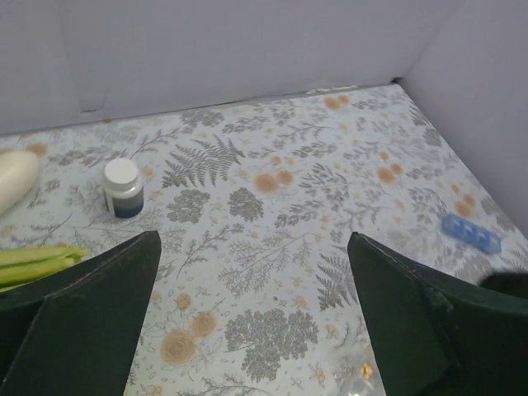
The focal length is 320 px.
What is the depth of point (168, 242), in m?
0.456
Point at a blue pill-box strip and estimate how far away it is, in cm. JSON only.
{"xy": [470, 233], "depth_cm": 60.9}
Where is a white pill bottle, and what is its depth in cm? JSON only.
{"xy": [123, 186], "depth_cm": 39.3}
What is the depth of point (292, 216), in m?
0.537
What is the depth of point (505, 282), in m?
0.336
